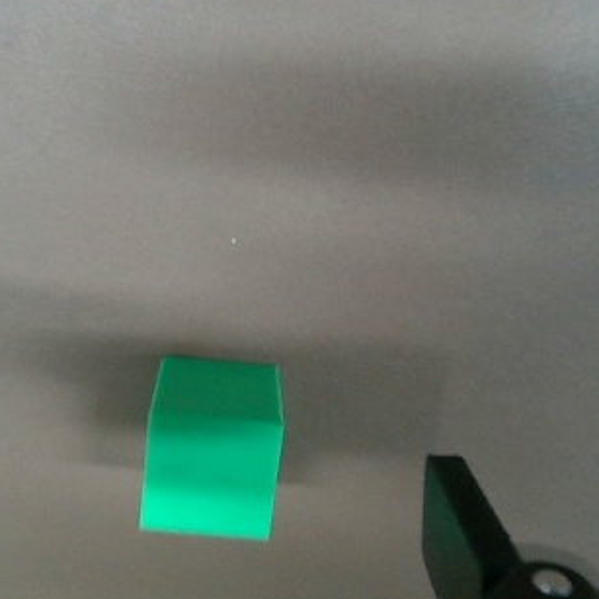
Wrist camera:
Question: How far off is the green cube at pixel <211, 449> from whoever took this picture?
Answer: 17.7 cm.

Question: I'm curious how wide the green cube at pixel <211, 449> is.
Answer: 3.2 cm.

